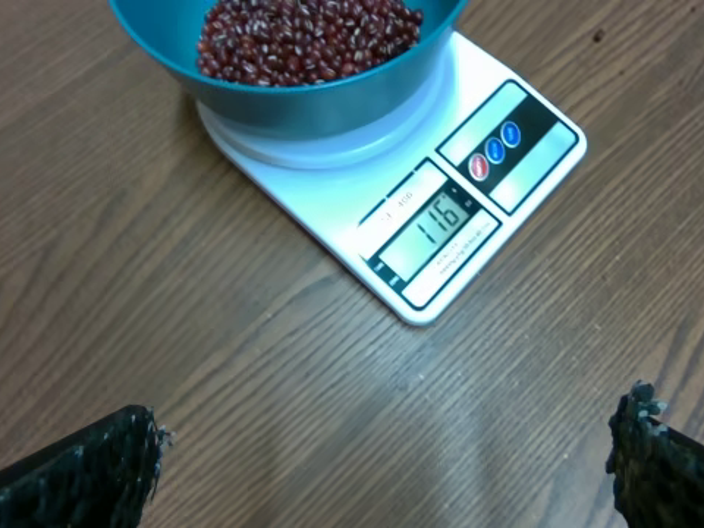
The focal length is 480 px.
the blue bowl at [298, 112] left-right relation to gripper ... Left.
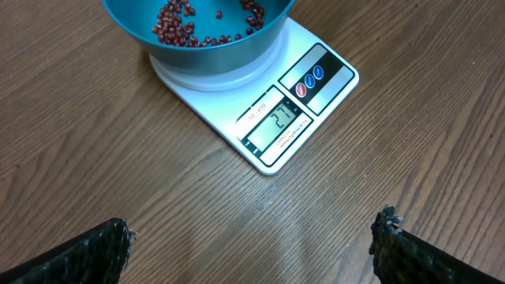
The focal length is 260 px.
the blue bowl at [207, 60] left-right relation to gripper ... Left.
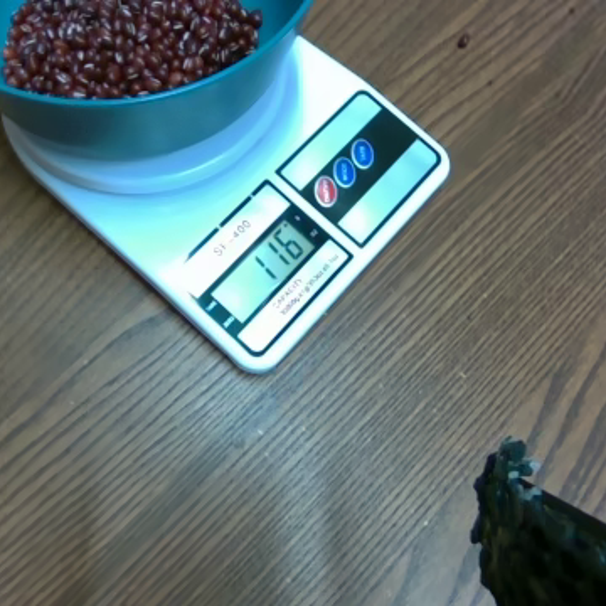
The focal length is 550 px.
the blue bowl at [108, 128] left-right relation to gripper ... Left.
